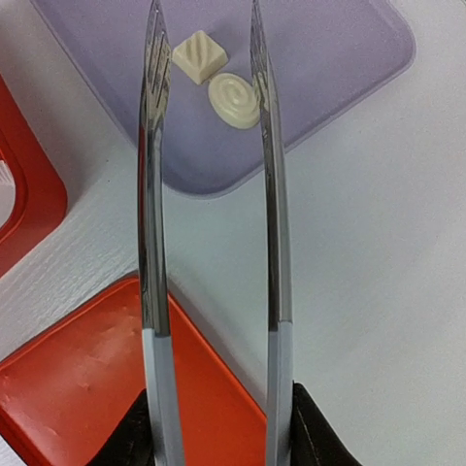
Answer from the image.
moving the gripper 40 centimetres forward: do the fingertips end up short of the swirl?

No.

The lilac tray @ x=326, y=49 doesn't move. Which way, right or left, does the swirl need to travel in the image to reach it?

Right.

